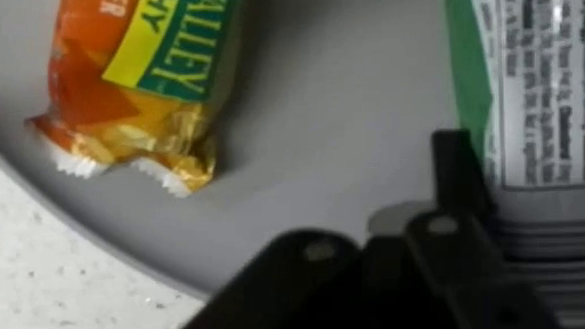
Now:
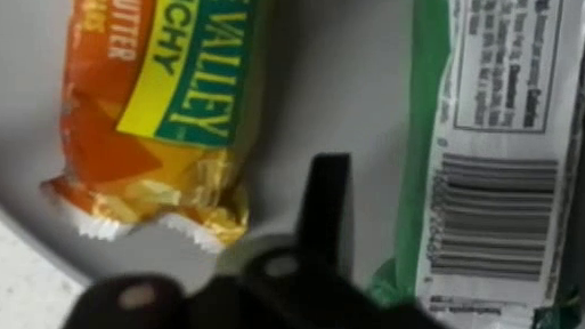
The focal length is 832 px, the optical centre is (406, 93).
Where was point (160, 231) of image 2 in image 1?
[132, 172]
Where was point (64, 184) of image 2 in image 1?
[46, 122]
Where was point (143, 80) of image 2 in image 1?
[130, 35]
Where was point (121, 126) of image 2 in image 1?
[106, 74]
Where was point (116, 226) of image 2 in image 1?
[93, 165]
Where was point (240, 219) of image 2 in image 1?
[206, 168]
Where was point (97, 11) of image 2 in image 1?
out of view
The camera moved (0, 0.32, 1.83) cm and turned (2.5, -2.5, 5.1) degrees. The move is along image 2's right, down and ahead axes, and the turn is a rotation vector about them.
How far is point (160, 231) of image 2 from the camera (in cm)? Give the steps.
In image 1: (132, 172)
Lens distortion: small
With the camera's turn undone = (132, 172) rotated by (-2.5, 2.5, -5.1) degrees = (180, 230)
Parallax in x = 180 - 160 = 20 px
Pixels from centre = 180 - 406 = -226 px
Depth = (focal length * move right - pixels from centre * move ahead) / parallax = (832 * 0 - (-226) * 1.83) / 20 = (0 - (-413.58)) / 20 = 413.58 / 20 = 20.7 cm
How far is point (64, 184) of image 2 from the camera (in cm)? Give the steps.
In image 1: (46, 122)
Lens distortion: small
With the camera's turn undone = (46, 122) rotated by (-2.5, 2.5, -5.1) degrees = (93, 187)
Parallax in x = 93 - 64 = 29 px
Pixels from centre = 93 - 406 = -313 px
Depth = (focal length * move right - pixels from centre * move ahead) / parallax = (832 * 0 - (-313) * 1.83) / 29 = (0 - (-572.79)) / 29 = 572.79 / 29 = 19.8 cm
